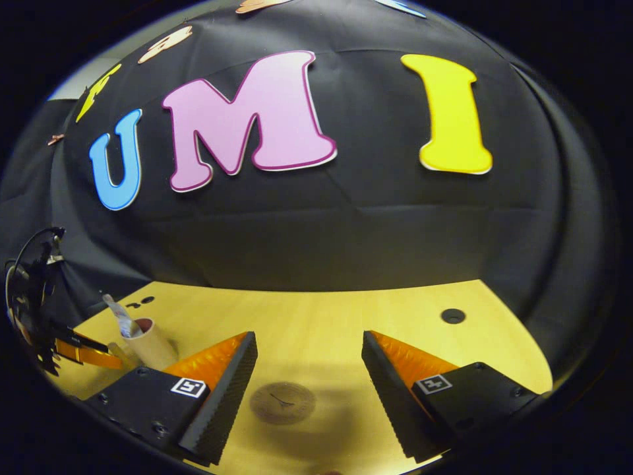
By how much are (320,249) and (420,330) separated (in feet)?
0.872

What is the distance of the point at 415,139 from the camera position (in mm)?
313

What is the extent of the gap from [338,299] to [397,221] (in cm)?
22.6

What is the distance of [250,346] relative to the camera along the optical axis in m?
0.122

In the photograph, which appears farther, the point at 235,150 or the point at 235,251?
the point at 235,251

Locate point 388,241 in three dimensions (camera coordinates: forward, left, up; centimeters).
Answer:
(40.2, -14.3, -0.9)

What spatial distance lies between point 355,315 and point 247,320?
222 mm

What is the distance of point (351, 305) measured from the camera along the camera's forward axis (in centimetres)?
41.9

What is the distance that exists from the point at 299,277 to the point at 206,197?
11.52 inches

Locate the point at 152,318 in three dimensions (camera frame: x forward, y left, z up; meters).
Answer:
(0.383, 0.415, -0.235)

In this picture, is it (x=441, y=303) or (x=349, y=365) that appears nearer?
(x=349, y=365)

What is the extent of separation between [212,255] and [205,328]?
0.206 metres

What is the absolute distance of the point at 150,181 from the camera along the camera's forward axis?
1.320 feet

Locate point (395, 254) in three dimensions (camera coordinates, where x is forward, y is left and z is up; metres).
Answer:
(0.412, -0.163, -0.039)

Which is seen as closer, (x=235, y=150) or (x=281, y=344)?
(x=281, y=344)

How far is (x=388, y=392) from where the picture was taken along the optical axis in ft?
0.248

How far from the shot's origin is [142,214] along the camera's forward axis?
45.2cm

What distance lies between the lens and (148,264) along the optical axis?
1.815 feet

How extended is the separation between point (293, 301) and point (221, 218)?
0.870 feet

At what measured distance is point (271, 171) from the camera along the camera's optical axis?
14.67 inches

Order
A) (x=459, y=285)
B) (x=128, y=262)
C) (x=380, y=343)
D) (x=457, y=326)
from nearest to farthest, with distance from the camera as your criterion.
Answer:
(x=380, y=343) < (x=457, y=326) < (x=459, y=285) < (x=128, y=262)

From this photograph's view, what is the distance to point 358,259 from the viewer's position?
430 millimetres

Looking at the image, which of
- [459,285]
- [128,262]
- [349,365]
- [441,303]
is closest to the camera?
[349,365]
